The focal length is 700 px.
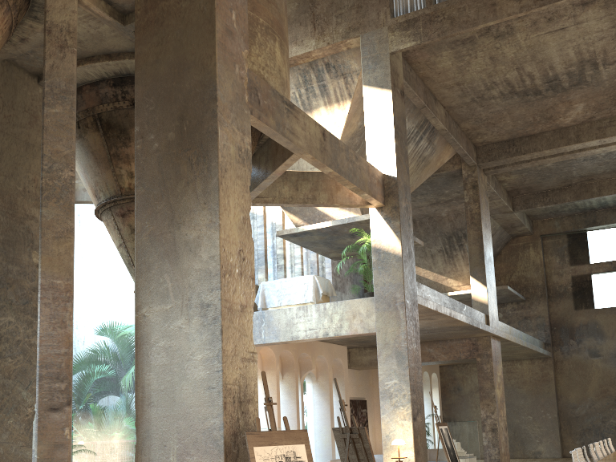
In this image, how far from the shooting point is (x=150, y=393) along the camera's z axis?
6888mm

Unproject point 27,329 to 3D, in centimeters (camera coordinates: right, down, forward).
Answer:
(-361, 126, 893)

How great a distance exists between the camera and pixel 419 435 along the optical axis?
41.7 feet

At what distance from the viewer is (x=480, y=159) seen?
2081cm

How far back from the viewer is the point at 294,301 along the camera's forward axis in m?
15.4

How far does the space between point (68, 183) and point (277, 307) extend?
348 inches

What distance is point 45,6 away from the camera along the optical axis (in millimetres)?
7674

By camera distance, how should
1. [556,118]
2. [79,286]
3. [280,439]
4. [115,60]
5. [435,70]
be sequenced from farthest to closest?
1. [79,286]
2. [556,118]
3. [435,70]
4. [115,60]
5. [280,439]

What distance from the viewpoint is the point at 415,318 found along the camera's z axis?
13.5 meters

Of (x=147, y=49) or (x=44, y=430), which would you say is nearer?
(x=44, y=430)

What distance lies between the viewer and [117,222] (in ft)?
34.0

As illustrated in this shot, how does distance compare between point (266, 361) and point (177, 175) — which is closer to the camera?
point (177, 175)

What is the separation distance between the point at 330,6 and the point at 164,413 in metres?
10.9

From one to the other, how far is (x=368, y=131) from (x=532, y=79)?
516 centimetres

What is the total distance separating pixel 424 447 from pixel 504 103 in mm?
9382

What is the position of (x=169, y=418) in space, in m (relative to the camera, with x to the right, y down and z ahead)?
(-1.35, 1.83, 6.71)

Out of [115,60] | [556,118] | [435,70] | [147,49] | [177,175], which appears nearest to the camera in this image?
[177,175]

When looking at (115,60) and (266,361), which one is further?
(266,361)

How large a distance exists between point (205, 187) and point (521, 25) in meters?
10.1

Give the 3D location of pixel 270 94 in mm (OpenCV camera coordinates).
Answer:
(-531, -1912, 10248)

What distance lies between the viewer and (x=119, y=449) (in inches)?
1839

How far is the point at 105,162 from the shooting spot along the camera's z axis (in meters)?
10.2

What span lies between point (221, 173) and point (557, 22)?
405 inches
